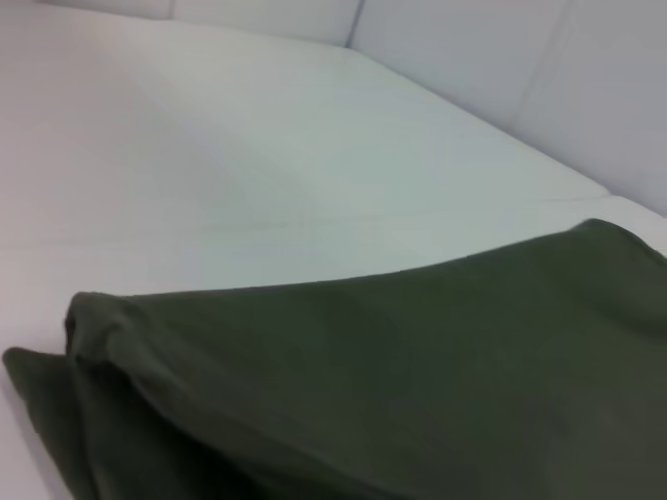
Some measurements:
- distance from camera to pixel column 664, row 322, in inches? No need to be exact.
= 20
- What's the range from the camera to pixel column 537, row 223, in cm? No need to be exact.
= 67
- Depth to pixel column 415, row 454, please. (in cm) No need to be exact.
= 31
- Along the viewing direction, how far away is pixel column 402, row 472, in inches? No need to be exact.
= 12
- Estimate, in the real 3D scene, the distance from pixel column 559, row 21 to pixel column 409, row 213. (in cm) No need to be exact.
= 52
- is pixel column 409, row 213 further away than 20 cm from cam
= yes
